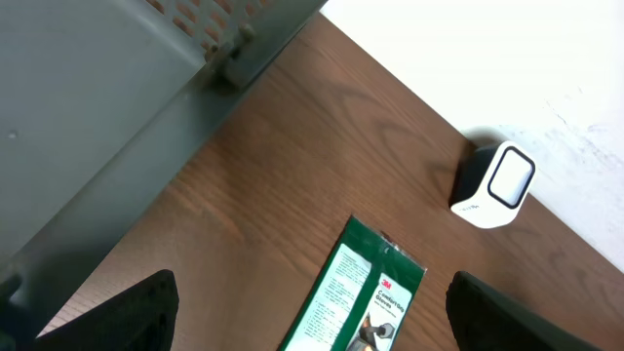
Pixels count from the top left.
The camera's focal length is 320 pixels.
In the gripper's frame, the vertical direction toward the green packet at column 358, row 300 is down.
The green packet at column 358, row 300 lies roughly 33.7 centimeters from the fingertips.
